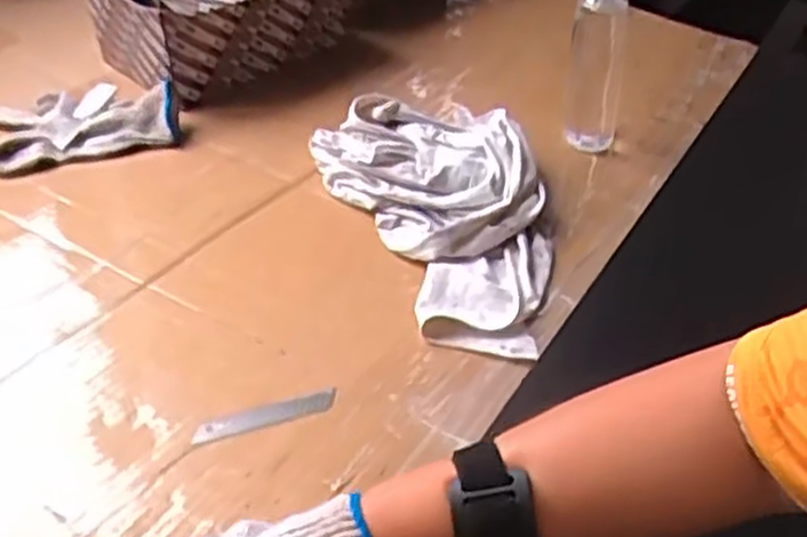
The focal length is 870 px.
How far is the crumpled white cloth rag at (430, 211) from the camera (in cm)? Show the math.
Opposite edges: (364, 94), (537, 358)
Physical span ≈ 27.7 cm
Apparent span = sqrt((537 - 364)^2 + (358 - 94)^2) = 316 px
Distance = focal length * physical span / apparent span = 870 * 27.7 / 316 = 76.3 cm
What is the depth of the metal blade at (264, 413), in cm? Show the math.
Opposite edges: (193, 434), (335, 397)
Physical span ≈ 10.2 cm
Apparent span = sqrt((335 - 193)^2 + (434 - 397)^2) = 147 px
Distance = focal length * physical span / apparent span = 870 * 10.2 / 147 = 60.4 cm
